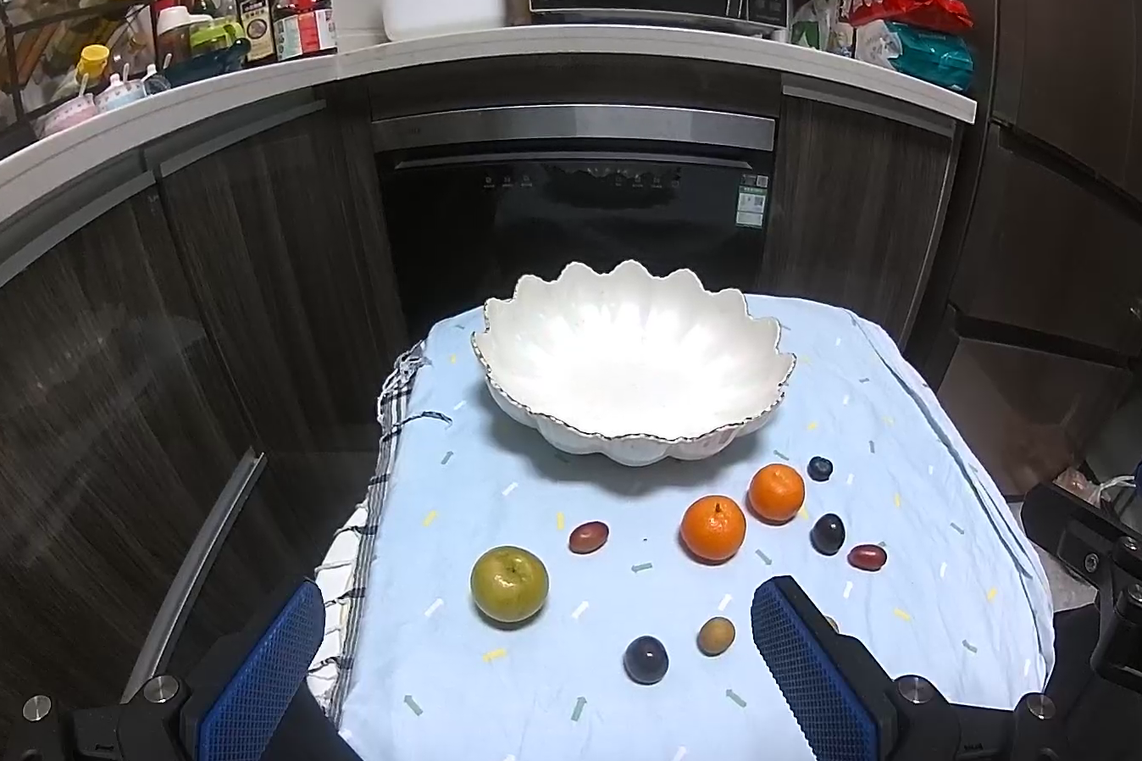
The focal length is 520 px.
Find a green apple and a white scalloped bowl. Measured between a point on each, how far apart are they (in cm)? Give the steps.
Green apple: at (508, 580), depth ~ 29.6 cm
White scalloped bowl: at (626, 365), depth ~ 50.8 cm
Gap in the image plane ~ 18.6 cm
Depth gap = 50.8 - 29.6 = 21.2 cm
Total distance = sqrt(gap in the image plane**2 + depth gap**2) = sqrt(18.6**2 + 21.2**2) = 28.2 cm
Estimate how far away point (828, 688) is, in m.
0.07
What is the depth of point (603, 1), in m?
0.62
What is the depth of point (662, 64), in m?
0.55
